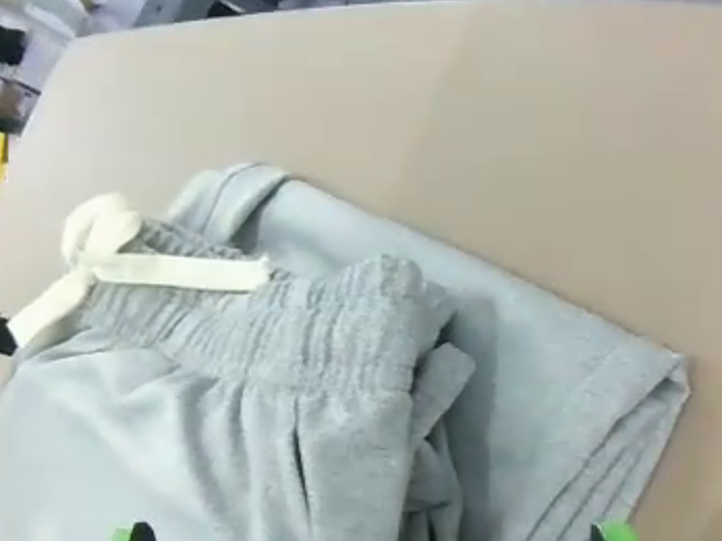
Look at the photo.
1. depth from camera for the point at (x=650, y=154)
~23.4 cm
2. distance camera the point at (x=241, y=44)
~46.0 cm
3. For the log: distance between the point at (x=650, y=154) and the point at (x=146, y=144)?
~37.0 cm
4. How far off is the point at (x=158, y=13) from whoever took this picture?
~191.9 cm
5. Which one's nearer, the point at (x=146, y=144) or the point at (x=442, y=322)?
the point at (x=442, y=322)
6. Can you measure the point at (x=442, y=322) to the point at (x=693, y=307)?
~8.5 cm
